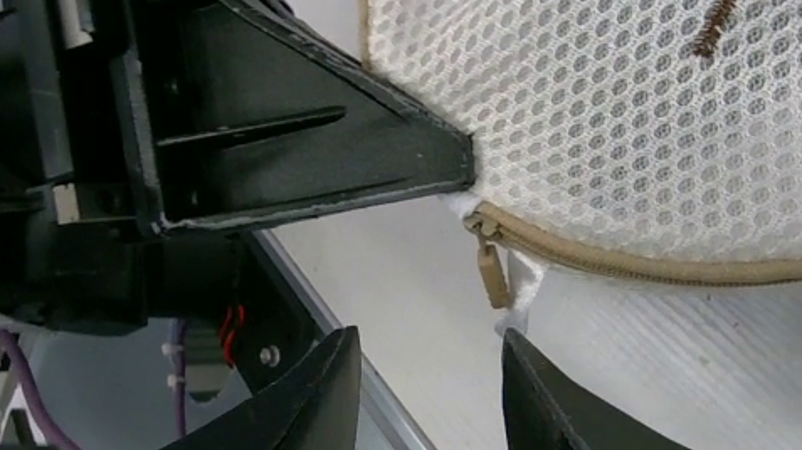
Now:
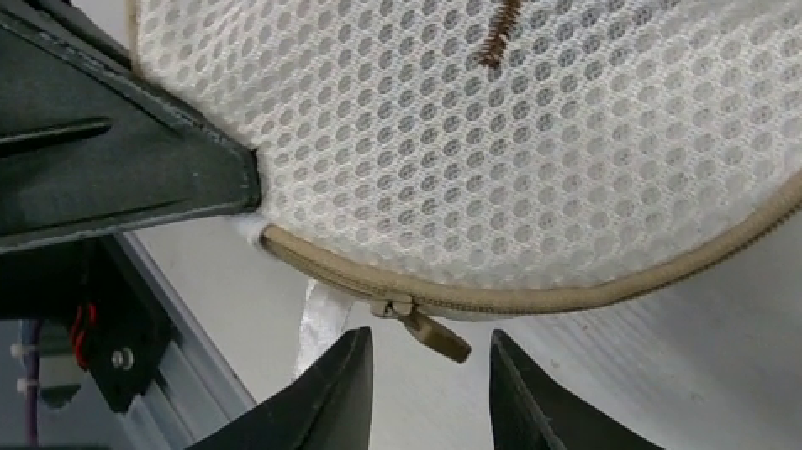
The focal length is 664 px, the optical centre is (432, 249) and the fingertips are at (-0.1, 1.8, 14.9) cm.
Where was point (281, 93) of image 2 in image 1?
[499, 83]
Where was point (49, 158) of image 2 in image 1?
[288, 143]
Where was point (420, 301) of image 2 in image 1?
[626, 276]
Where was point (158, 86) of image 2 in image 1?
[386, 79]
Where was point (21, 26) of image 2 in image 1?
[277, 29]
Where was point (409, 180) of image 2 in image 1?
[620, 161]
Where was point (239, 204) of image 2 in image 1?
[457, 181]
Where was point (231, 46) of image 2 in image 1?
[455, 43]
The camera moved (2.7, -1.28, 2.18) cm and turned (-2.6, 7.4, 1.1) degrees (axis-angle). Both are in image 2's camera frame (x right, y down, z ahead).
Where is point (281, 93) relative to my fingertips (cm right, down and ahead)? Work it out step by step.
Match in image 1: (499, 83)
Lens distortion: small
Without the rotation = (499, 83) rotated by (2.6, -7.4, -1.1) degrees = (410, 51)
Shift in x = 410 − 281 = 129 px
Pixels from centre = 410 − 432 = -22 px
Depth = (focal length × move right − pixels from centre × move ahead) ÷ shift = (664 × 2.7 − (-22) × 2.18) ÷ 129 = (1792.8 − (-47.96)) ÷ 129 = 1840.76 ÷ 129 = 14.3 cm
Right of the camera = (x − centre x) × depth ÷ focal length = (281 − 432) × 14.3 ÷ 664 = -3.3 cm
Down from the camera = (y − centre y) × depth ÷ focal length = (93 − 249) × 14.3 ÷ 664 = -3.4 cm
From the fingertips = (right, down, depth) − fingertips = (-3.3, -3.4, 14.3) − (-0.1, 1.8, 14.9) = (-3.2, -5.2, -0.6) cm
Between the fingers? no
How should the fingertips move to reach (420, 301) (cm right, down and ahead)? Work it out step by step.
Match in image 1: (626, 276)
Lens distortion: small
Without the rotation = (626, 276) rotated by (2.6, -7.4, -1.1) degrees = (536, 243)
Shift in x = 536 − 420 = 116 px
Pixels from centre = 536 − 432 = 104 px
Depth = (focal length × move right − pixels from centre × move ahead) ÷ shift = (664 × 2.7 − 104 × 2.18) ÷ 116 = (1792.8 − 226.72) ÷ 116 = 1566.08 ÷ 116 = 13.5 cm
Right of the camera = (x − centre x) × depth ÷ focal length = (420 − 432) × 13.5 ÷ 664 = -0.2 cm
Down from the camera = (y − centre y) × depth ÷ focal length = (301 − 249) × 13.5 ÷ 664 = 1.1 cm
From the fingertips = (right, down, depth) − fingertips = (-0.2, 1.1, 13.5) − (-0.1, 1.8, 14.9) = (-0.1, -0.7, -1.4) cm
Between the fingers? maybe
